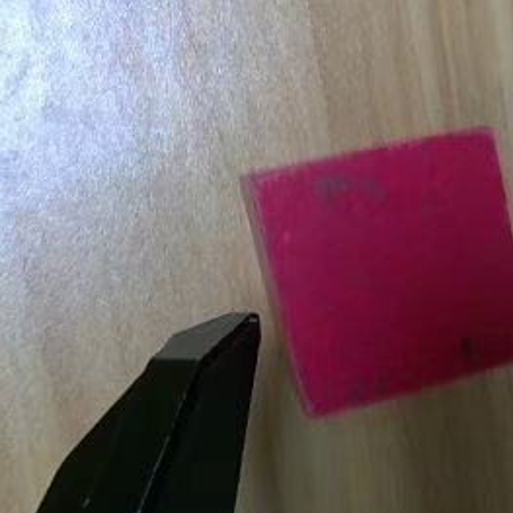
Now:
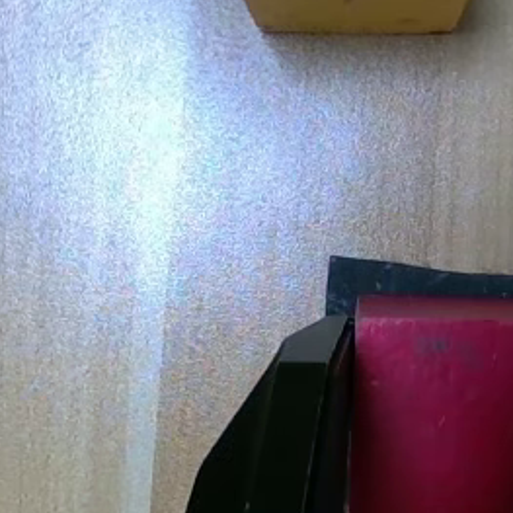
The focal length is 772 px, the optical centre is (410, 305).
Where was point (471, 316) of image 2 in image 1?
moved
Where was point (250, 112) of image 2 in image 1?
out of view
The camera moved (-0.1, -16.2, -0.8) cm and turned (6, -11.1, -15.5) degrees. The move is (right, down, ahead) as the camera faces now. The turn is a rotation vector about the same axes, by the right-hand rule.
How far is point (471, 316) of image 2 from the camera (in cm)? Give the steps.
In image 1: it moved, so can't triangulate
Depth ≈ 13.1 cm
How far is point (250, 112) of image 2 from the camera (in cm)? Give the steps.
In image 1: out of view, so can't triangulate
Depth ≈ 16.1 cm
